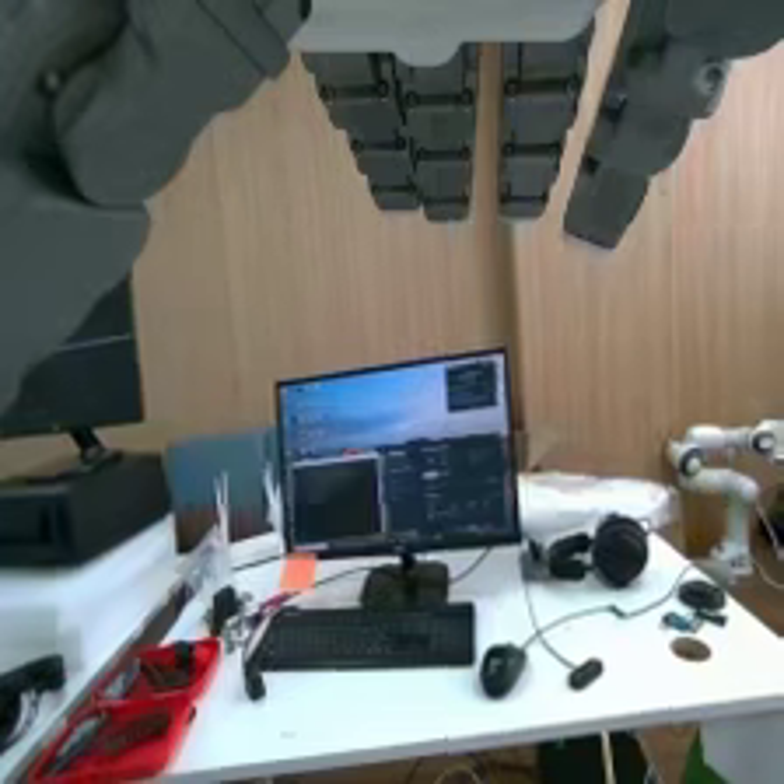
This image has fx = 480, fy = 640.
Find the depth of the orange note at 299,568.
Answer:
The depth is 1101 mm.
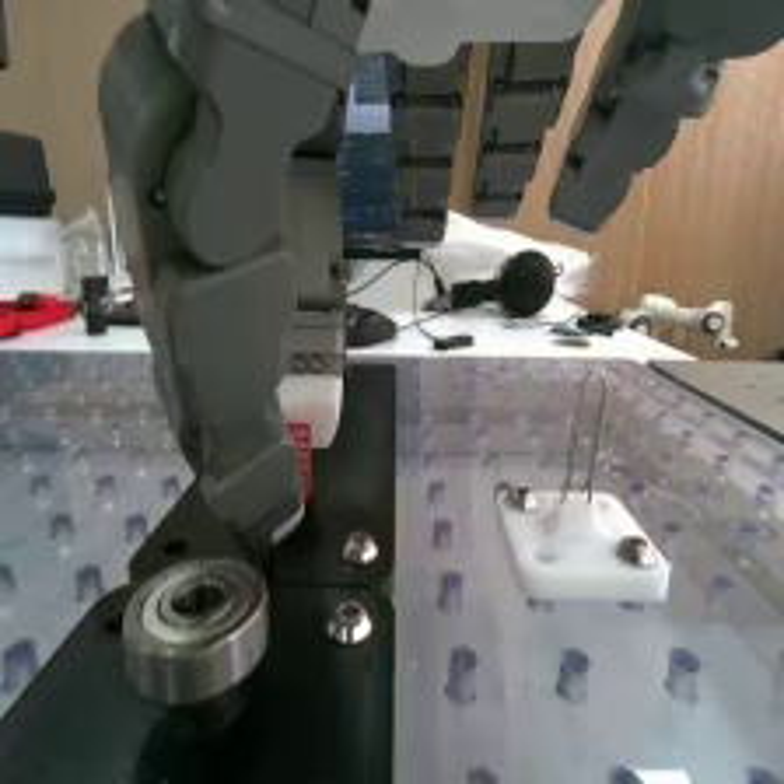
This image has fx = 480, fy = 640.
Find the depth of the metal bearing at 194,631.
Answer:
The depth is 78 mm.
